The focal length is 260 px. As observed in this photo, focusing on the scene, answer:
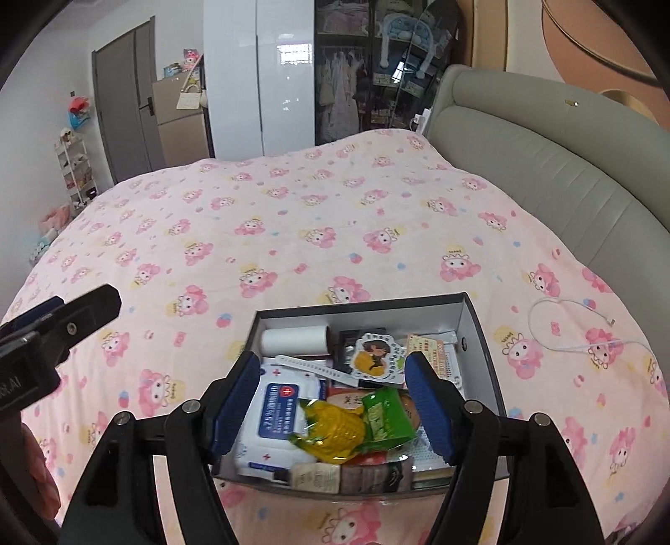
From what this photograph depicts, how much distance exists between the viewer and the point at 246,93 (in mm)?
1340

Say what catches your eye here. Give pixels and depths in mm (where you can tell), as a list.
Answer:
- yellow wrapped snack [331, 432]: 230 mm
- cartoon sticker [375, 356]: 310 mm
- grey box [477, 332]: 275 mm
- white roll [295, 338]: 349 mm
- green packet [383, 415]: 242 mm
- white cable [559, 349]

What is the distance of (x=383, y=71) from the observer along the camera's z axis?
1312 mm

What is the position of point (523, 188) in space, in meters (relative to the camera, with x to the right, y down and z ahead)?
(0.521, -0.266, 0.525)

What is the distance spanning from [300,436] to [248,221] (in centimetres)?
59.8

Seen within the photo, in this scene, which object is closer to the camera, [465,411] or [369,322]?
[465,411]

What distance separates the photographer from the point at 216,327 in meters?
0.43

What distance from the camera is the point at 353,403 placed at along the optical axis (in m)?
0.29

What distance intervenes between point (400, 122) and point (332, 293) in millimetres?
1745

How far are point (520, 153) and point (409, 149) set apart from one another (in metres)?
0.46

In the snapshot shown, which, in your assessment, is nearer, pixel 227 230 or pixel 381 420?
pixel 381 420

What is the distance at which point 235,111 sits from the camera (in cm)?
142.5

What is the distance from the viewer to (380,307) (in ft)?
1.12

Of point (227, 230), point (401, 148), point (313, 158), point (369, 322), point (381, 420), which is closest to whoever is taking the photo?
point (381, 420)

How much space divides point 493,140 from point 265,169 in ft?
2.85

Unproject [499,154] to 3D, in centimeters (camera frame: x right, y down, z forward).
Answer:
(53.2, -41.9, 61.4)

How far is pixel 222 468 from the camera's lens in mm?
216

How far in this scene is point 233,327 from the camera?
0.44 m
